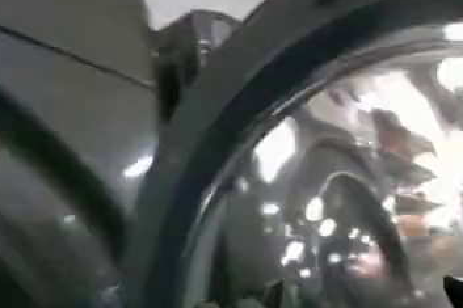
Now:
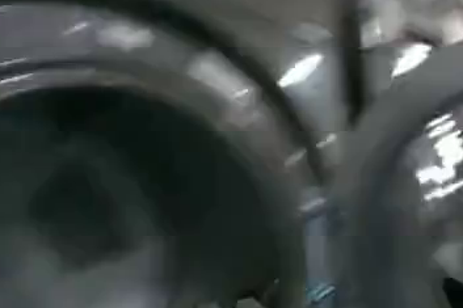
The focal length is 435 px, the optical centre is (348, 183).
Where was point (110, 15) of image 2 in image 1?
out of view
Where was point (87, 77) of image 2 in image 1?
out of view
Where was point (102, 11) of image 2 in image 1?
out of view
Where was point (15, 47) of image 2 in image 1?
out of view
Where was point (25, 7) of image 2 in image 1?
out of view
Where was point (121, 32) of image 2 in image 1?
out of view
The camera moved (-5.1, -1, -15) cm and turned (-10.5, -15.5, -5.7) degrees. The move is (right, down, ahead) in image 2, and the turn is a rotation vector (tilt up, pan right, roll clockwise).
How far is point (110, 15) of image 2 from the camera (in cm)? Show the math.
Same point in image 1: out of view, so can't triangulate
Depth ≈ 40.7 cm
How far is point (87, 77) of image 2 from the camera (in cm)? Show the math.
Same point in image 1: out of view, so can't triangulate
Depth ≈ 39.4 cm
